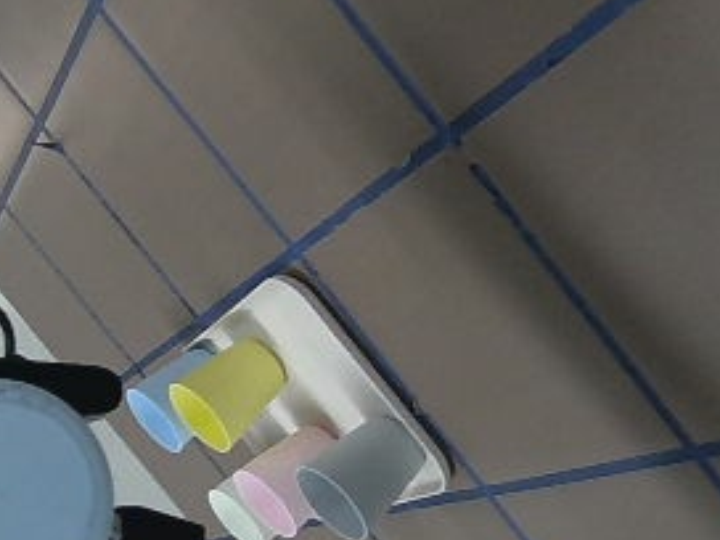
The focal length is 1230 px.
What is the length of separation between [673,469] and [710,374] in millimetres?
98

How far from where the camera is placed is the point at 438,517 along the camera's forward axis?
1.04 meters

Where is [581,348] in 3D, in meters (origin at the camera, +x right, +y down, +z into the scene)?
(0.133, 0.048, 0.772)

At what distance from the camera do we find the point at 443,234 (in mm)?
800

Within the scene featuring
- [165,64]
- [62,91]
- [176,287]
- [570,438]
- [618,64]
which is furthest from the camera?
[176,287]

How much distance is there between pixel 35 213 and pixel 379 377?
1.655 feet

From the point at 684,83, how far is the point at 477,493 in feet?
1.49

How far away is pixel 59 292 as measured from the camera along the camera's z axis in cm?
138.7

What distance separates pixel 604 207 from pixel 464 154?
0.309 ft

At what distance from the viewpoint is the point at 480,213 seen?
75.9cm

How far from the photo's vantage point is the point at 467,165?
744 mm

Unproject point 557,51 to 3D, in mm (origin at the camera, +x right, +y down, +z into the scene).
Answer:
(95, -106, 641)

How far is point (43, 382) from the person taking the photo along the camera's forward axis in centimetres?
50.5

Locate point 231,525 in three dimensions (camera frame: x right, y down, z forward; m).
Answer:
(-0.124, 0.249, 1.182)

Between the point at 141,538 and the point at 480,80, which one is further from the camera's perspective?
the point at 480,80

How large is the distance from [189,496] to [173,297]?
44.0 cm

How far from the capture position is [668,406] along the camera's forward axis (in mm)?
746

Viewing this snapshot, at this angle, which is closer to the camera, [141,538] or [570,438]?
[141,538]

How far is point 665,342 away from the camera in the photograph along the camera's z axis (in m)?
0.71

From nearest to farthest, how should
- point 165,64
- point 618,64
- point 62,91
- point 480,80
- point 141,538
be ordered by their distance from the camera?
point 141,538 < point 618,64 < point 480,80 < point 165,64 < point 62,91

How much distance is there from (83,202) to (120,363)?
0.873 feet

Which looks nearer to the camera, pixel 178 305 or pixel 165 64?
pixel 165 64

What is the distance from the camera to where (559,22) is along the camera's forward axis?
2.065 ft
